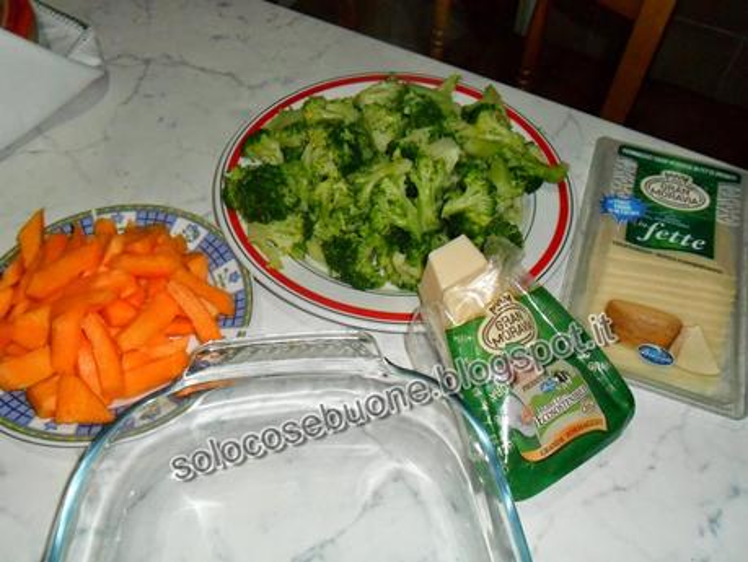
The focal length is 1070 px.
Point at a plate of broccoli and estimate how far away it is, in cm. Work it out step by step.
Location: (383, 191)
Opposite edges: (217, 210), (566, 168)
Size in pixels = √((566 − 217)² + (210 − 168)²) = 352 px
Actual size ≈ 24.0 cm
Distance = focal length × actual size / size in pixels = 1070 × 24.0 / 352 = 73.0 cm
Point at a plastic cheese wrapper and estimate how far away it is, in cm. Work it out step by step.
Location: (517, 364)
Opposite edges: (435, 253), (585, 458)
Size in pixels = √((585 − 435)² + (458 − 253)²) = 254 px
Actual size ≈ 15.5 cm
Distance = focal length × actual size / size in pixels = 1070 × 15.5 / 254 = 65.3 cm
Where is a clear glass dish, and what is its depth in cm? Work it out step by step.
Location: (299, 486)
Opposite edges: (74, 476), (497, 463)
Size in pixels = √((497 − 74)² + (476 − 463)²) = 423 px
Actual size ≈ 26.5 cm
Distance = focal length × actual size / size in pixels = 1070 × 26.5 / 423 = 67.0 cm
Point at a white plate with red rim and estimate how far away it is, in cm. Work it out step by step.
Location: (383, 300)
Opposite edges: (227, 235), (572, 202)
Size in pixels = √((572 − 227)² + (235 − 202)²) = 347 px
Actual size ≈ 23.3 cm
Distance = focal length × actual size / size in pixels = 1070 × 23.3 / 347 = 71.8 cm
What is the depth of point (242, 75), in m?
0.88
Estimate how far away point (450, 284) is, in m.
0.66
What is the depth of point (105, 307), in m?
0.67
